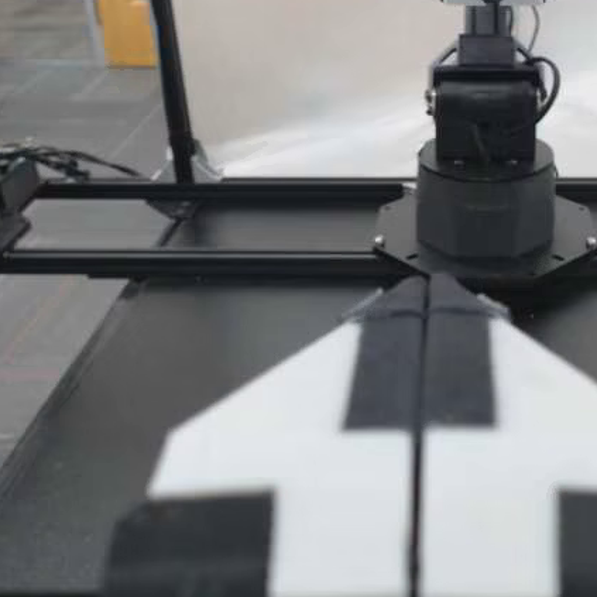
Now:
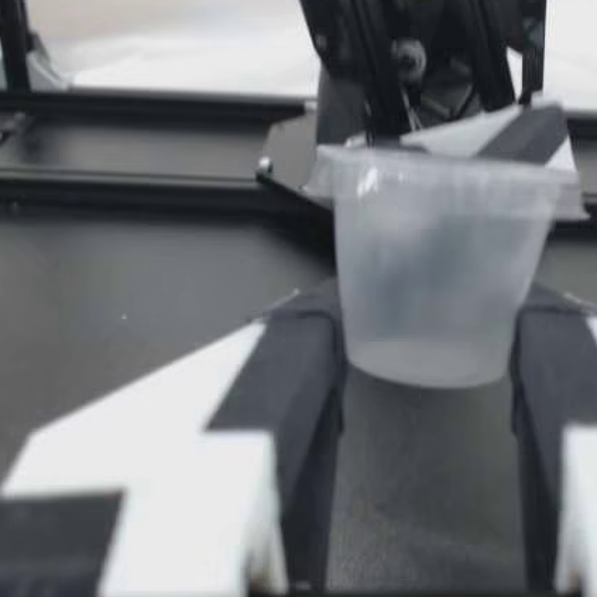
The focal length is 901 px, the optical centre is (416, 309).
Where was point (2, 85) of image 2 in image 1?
[173, 180]
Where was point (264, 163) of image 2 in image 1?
[378, 239]
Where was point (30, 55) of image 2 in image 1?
[193, 157]
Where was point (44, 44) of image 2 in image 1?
[203, 147]
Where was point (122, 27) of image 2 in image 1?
[259, 129]
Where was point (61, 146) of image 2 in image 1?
[219, 228]
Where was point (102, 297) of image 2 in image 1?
[271, 346]
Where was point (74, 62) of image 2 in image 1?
[226, 158]
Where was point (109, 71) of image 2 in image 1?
[250, 163]
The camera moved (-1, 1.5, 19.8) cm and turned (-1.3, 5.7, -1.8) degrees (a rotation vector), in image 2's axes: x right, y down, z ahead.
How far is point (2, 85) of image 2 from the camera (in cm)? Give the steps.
Match in image 1: (173, 180)
Lens distortion: small
Without the rotation = (173, 180) rotated by (1.3, -5.7, 1.8) degrees = (77, 145)
Shift in x = 77 - 2 = 75 px
Pixels from centre = 77 - 416 = -339 px
Depth = (focal length × move right - pixels from centre × move ahead) / shift = (901 × (-1) - (-339) × 19.8) / 75 = (-901 - (-6712.2)) / 75 = 5811.2 / 75 = 77.5 cm
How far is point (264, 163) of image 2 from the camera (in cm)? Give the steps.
Match in image 1: (378, 239)
Lens distortion: small
Without the rotation = (378, 239) rotated by (1.3, -5.7, 1.8) degrees = (290, 215)
Shift in y = 215 - 163 = 52 px
Pixels from centre = 215 - 309 = -94 px
Depth = (focal length × move down - pixels from centre × move ahead) / shift = (901 × 1.5 - (-94) × 19.8) / 52 = (1351.5 - (-1861.2)) / 52 = 3212.7 / 52 = 61.8 cm
